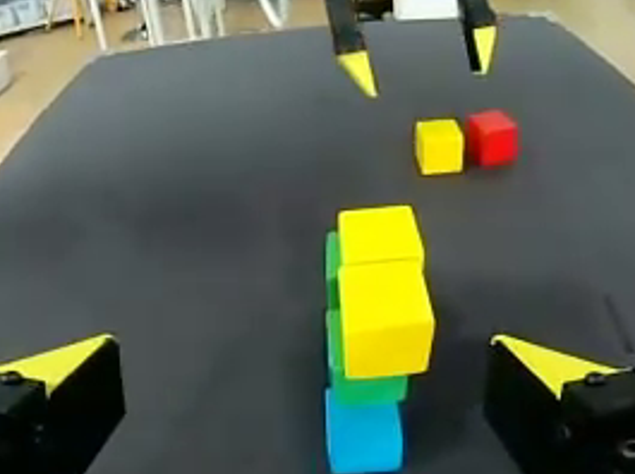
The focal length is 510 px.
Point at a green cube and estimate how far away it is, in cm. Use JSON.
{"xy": [358, 393], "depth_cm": 18.7}
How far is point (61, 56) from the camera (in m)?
3.237
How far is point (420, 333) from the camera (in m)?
0.156
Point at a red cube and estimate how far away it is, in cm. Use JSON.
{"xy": [490, 130], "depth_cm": 36.7}
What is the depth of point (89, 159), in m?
0.441
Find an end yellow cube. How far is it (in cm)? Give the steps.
Location: (372, 233)
Edge pixels: (338, 237), (417, 233)
Apparent span = √((417 − 338)² + (237 − 233)²) = 79 px
True span ≈ 3.0 cm
Distance from the camera = focal length × true span ÷ apparent span = 510 × 3.0 ÷ 79 = 19.4 cm
